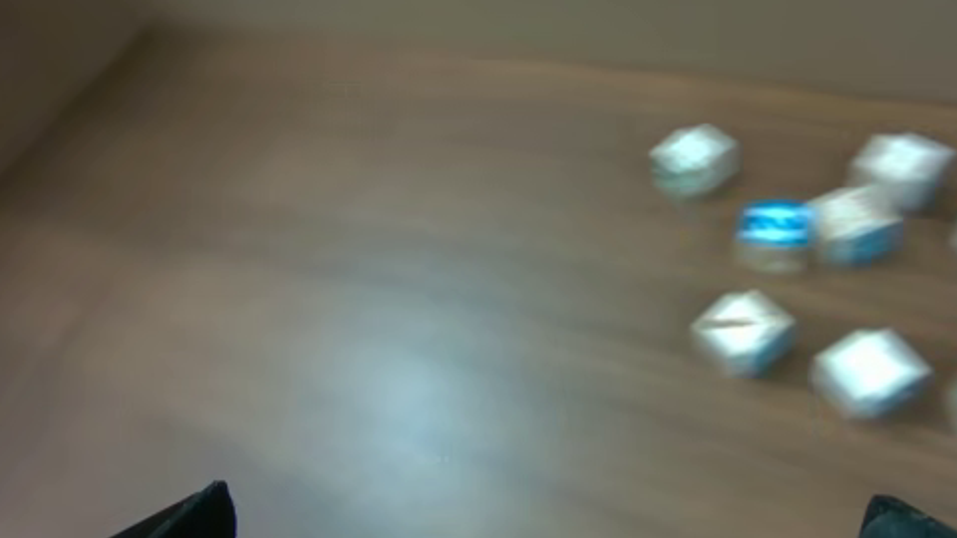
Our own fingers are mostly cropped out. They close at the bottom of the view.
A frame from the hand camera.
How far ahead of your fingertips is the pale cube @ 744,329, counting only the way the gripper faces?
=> about 24.1 centimeters
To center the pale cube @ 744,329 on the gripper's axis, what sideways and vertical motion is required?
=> right 10.6 centimeters, down 9.5 centimeters
